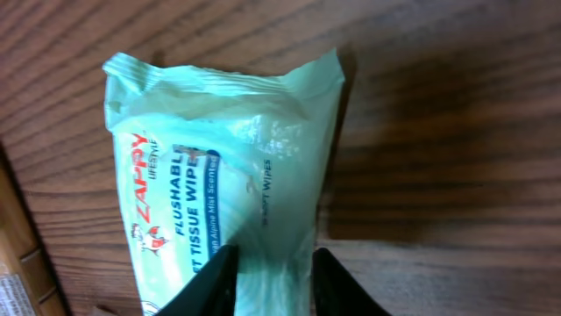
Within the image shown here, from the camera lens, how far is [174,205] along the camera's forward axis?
3.79 inches

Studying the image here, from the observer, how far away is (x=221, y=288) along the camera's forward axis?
0.073 m

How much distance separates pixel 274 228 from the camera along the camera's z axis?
0.310 ft

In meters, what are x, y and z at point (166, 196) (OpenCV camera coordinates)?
(-0.038, 0.013, 0.096)

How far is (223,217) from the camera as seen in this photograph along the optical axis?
3.70 inches

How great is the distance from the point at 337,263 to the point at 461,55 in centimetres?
6.6

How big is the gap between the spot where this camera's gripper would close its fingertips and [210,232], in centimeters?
2.4

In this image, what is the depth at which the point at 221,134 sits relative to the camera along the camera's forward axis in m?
0.091

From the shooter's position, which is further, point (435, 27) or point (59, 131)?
point (59, 131)

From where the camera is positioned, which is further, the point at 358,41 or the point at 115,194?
the point at 115,194

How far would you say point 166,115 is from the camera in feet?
0.313

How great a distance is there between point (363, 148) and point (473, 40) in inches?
1.62

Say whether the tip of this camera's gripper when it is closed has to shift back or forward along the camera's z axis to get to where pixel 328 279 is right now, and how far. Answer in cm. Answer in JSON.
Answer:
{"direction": "back", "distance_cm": 2.4}

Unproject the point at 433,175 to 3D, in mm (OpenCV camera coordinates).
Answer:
(48, 6, 88)

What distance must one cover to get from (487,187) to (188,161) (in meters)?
0.092

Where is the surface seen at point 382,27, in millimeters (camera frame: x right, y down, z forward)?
(30, -37, 81)

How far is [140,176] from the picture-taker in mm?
99

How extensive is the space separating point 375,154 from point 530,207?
4.5cm

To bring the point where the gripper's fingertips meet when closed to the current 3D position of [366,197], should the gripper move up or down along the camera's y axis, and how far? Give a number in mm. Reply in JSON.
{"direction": "up", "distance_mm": 21}

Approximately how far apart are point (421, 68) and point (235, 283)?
0.087 m

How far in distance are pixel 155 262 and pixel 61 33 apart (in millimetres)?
104

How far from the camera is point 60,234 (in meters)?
0.164

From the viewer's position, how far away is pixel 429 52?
79mm

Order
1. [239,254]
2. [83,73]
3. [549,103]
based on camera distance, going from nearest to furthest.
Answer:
[549,103], [239,254], [83,73]

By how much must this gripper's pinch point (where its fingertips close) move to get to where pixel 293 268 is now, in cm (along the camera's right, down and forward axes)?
(0.5, 0.4, 0.3)

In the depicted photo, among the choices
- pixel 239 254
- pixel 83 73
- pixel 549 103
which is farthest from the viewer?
pixel 83 73

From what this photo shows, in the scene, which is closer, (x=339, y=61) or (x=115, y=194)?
(x=339, y=61)
